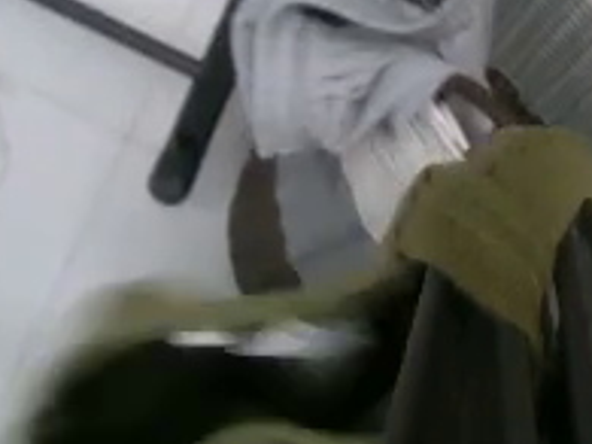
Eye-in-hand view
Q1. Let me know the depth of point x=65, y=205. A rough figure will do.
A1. roughly 97 centimetres

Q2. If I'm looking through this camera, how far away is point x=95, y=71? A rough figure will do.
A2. roughly 101 centimetres

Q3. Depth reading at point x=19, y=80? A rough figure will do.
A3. roughly 99 centimetres

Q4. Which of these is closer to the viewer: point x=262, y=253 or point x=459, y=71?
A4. point x=459, y=71

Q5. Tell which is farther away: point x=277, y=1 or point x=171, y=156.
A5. point x=171, y=156

